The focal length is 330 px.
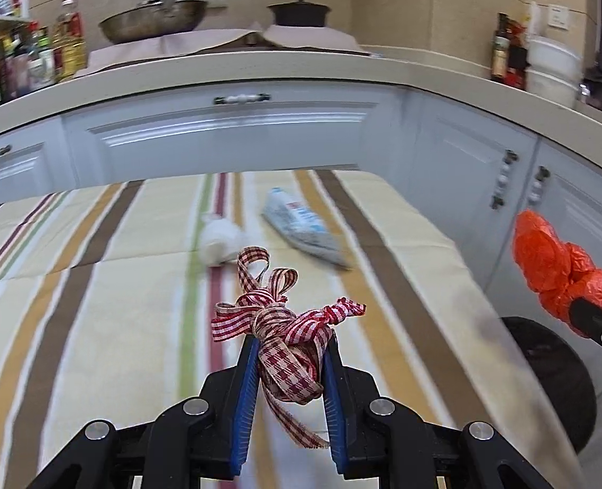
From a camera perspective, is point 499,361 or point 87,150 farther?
point 87,150

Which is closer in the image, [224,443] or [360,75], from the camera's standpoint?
[224,443]

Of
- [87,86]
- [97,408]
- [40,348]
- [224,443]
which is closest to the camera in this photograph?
[224,443]

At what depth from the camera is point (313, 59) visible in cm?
61.9

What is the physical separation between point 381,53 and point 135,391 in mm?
1138

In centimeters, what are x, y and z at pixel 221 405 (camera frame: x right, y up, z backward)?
(-2.1, -4.2, -7.7)

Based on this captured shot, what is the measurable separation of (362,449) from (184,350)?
0.17 metres

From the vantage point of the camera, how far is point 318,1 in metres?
1.01

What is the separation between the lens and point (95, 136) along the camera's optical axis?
566 mm

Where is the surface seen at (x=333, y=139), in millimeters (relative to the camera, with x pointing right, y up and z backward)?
(79, 255, -760)

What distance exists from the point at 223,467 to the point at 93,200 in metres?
0.45

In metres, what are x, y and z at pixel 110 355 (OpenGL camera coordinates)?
(-0.134, -0.076, -0.192)

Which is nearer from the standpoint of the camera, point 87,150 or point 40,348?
point 40,348

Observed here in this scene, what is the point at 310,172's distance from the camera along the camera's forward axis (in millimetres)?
478

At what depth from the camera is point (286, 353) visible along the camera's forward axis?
0.376ft

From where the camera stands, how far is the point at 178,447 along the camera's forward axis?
0.188ft

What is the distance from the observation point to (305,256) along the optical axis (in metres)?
0.30

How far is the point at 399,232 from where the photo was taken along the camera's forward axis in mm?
344

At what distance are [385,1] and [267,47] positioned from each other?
22.57 inches

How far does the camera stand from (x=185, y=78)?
56.1 cm

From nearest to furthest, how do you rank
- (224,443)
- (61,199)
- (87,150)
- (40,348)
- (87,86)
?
1. (224,443)
2. (40,348)
3. (61,199)
4. (87,86)
5. (87,150)

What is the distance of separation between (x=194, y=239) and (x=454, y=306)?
25.2 cm

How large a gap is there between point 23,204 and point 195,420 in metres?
0.57
